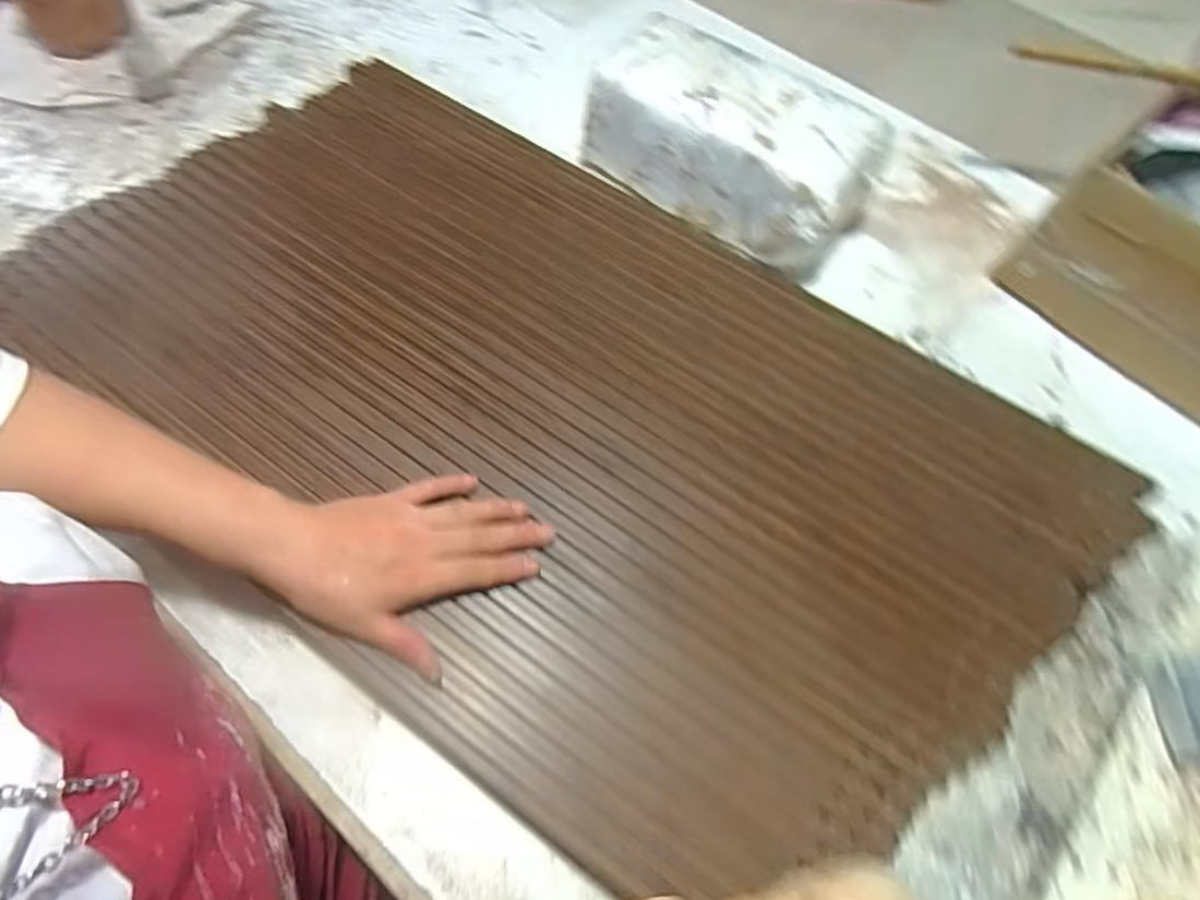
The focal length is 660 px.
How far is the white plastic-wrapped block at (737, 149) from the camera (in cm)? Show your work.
Opposite edges: (592, 76), (863, 208)
Actual size: about 26.6 cm
Size in the image = sqrt((863 - 592)^2 + (208 - 76)^2) = 301 px
Depth = focal length * actual size / size in the image = 660 * 26.6 / 301 = 58.3 cm
